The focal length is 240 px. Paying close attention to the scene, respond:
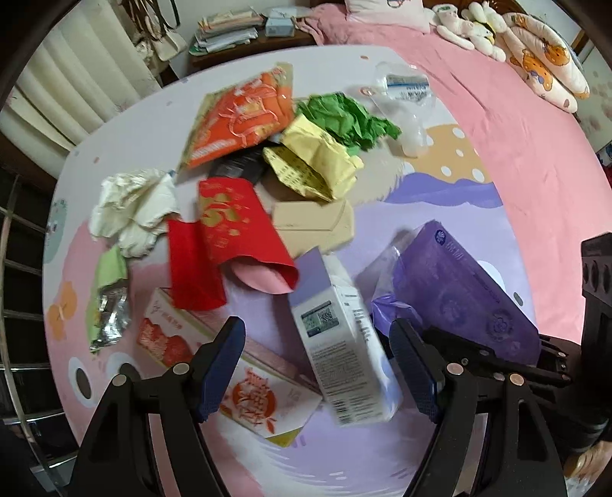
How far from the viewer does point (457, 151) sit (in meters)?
0.23

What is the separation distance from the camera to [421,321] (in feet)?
0.54

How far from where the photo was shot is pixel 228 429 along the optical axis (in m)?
0.16

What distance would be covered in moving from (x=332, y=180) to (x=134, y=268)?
8.45 inches

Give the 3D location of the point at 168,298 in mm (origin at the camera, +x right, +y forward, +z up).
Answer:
(-107, 147, -28)

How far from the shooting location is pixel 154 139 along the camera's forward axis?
0.768 feet

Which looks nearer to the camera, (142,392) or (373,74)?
(142,392)

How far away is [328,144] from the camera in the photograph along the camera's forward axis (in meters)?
0.17

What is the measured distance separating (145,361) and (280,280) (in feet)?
0.56

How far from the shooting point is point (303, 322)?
0.501ft

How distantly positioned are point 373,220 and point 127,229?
0.785 feet

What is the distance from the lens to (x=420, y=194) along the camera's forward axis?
8.36 inches

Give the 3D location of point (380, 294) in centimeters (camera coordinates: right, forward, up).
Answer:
(5.0, 18.0, -2.6)

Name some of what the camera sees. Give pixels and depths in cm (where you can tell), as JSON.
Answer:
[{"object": "crushed bottle", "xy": [406, 88], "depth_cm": 20.9}, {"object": "orange packet", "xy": [245, 115], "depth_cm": 19.0}, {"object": "beige box", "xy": [314, 226], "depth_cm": 18.4}, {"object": "foil wrapper", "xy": [109, 310]}, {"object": "printed flat box", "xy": [253, 390], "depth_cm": 13.9}, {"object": "pink bed", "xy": [516, 126]}]

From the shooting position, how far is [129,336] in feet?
0.59

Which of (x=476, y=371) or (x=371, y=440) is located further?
(x=371, y=440)

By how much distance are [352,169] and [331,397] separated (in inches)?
6.68

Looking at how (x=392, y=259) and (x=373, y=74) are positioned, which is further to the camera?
(x=373, y=74)
